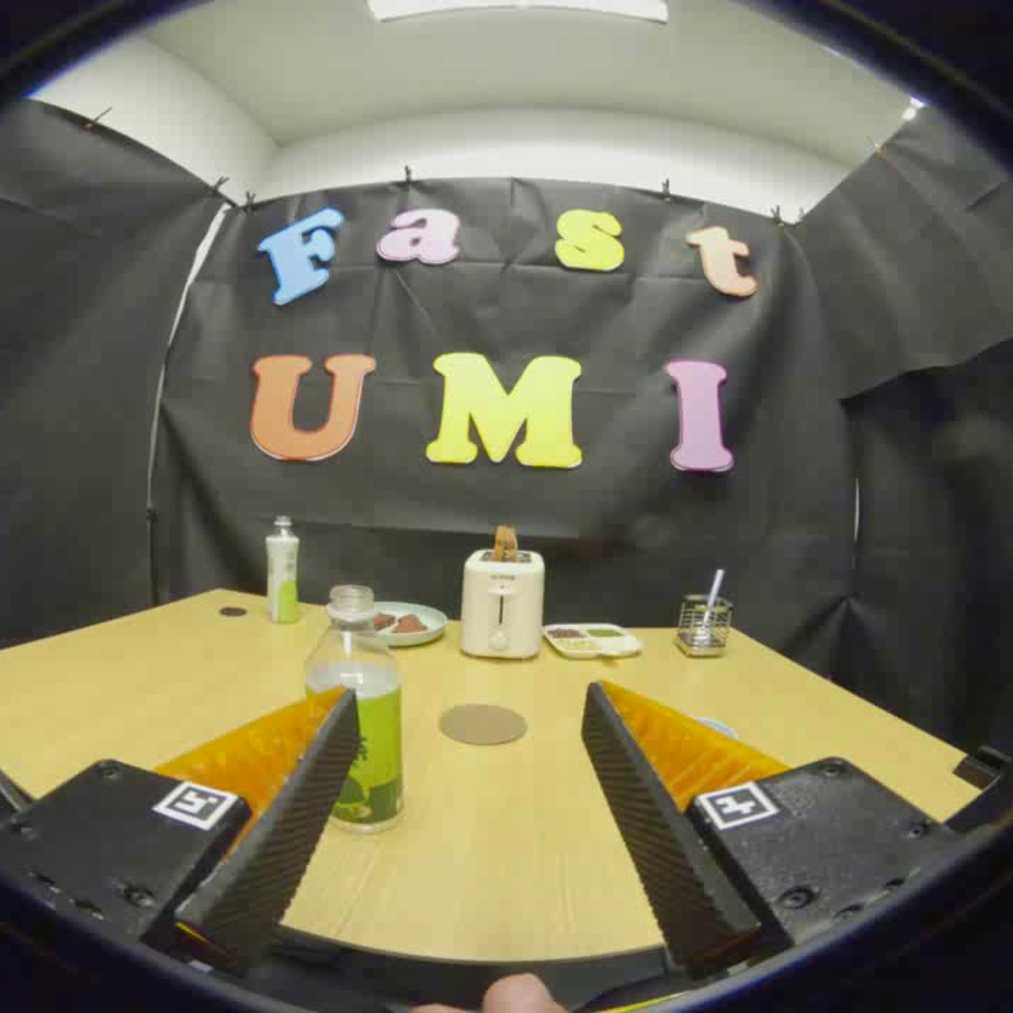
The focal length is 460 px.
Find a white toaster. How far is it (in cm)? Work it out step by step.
Position in the image: (500, 605)
Opposite edges: (462, 602), (543, 605)
Size in the image = √((543 - 462)² + (605 - 602)²) = 81 px
Physical size ≈ 12.1 cm
Distance = focal length · physical size / size in the image = 460 · 12.1 / 81 = 68.7 cm
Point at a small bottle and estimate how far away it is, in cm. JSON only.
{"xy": [347, 662], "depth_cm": 23.9}
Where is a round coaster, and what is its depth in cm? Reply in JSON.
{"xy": [474, 723], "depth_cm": 44.3}
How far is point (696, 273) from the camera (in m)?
0.949
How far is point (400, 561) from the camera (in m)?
0.976
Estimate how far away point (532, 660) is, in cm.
65.7
